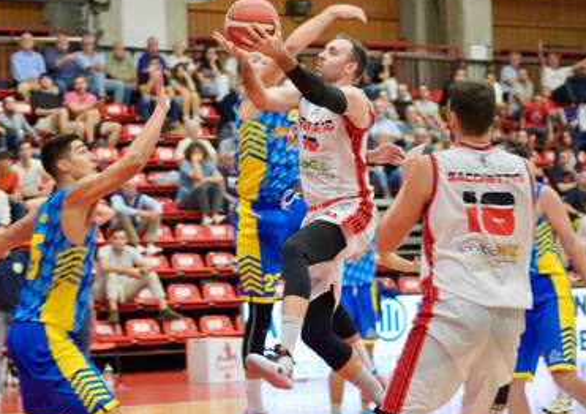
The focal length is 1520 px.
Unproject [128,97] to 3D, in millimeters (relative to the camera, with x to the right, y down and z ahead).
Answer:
(-2414, -1613, 22293)

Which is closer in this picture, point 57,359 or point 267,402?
point 57,359

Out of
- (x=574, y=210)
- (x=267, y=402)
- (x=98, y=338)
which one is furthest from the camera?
(x=574, y=210)

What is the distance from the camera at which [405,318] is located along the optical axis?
720 inches

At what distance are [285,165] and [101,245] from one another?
1005 cm

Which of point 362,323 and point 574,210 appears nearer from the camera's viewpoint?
point 362,323

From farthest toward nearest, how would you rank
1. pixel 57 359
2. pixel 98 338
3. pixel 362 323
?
pixel 98 338 → pixel 362 323 → pixel 57 359

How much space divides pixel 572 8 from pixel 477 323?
2728 cm

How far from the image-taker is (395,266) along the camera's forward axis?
9529 mm

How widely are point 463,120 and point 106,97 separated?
16606 mm

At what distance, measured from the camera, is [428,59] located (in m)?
26.8

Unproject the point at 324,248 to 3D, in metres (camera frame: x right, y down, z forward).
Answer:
(0.16, 0.22, 7.90)

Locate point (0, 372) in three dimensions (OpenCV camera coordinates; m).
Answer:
(-2.92, 1.65, 15.14)

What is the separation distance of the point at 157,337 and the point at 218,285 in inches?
56.7

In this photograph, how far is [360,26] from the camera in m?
29.0

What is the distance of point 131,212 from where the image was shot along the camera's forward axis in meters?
19.0

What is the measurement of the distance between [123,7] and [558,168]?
7.28 meters

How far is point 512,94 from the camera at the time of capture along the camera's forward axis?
2644cm

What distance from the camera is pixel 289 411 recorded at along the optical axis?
13359mm

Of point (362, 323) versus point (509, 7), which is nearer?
point (362, 323)

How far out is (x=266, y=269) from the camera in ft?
28.9

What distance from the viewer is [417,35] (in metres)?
29.0

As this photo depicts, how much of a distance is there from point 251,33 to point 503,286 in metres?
1.71
